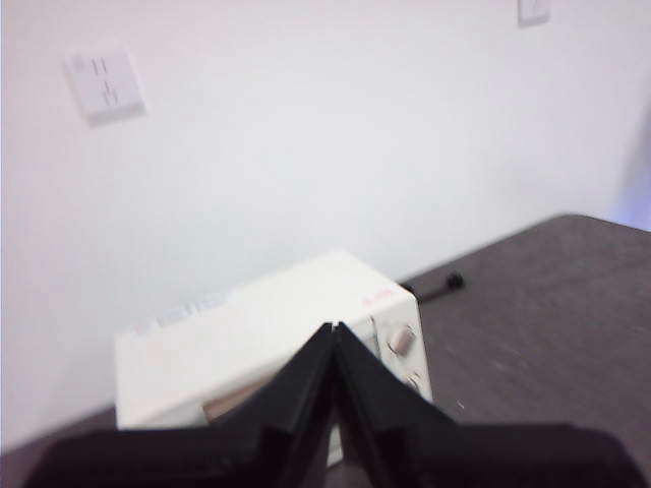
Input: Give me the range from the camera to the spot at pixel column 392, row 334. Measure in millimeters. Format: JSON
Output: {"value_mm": 573}
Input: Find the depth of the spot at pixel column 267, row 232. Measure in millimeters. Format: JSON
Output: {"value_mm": 886}
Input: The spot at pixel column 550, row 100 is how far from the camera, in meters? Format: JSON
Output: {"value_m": 1.081}
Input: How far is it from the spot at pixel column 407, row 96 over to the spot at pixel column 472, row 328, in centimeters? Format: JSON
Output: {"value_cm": 46.9}
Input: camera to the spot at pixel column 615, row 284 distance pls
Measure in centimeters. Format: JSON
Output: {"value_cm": 86.9}
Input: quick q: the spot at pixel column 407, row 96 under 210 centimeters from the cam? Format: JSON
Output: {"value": true}
